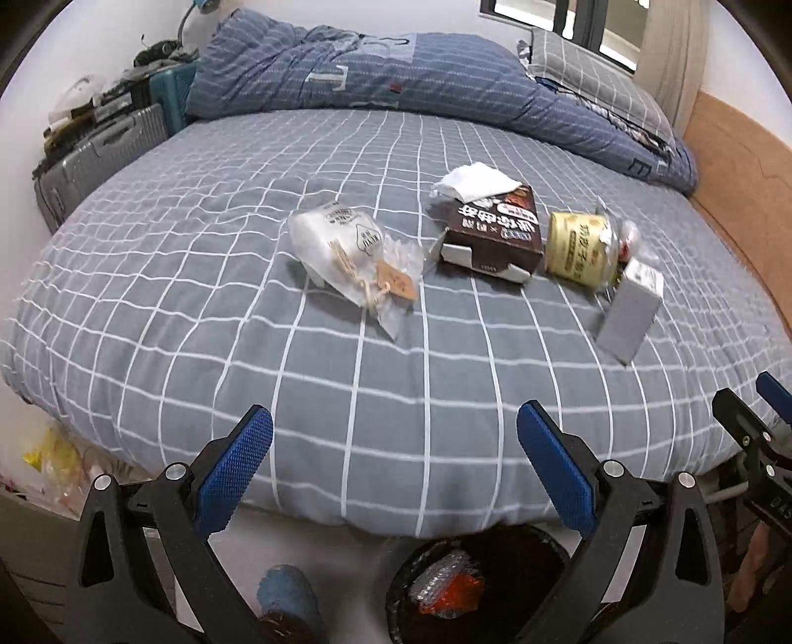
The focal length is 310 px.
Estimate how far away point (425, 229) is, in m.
0.316
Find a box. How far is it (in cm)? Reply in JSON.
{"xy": [493, 236], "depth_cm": 24.9}
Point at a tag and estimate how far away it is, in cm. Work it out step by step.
Pixel: (402, 287)
Opposite edges: (376, 271), (417, 295)
Span in pixels = sqrt((417 - 376)^2 + (295 - 271)^2) = 48 px
Physical span ≈ 3.7 cm
Depth = focal length * physical span / span in pixels = 310 * 3.7 / 48 = 23.9 cm
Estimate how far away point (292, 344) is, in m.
0.201
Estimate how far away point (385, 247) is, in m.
0.253
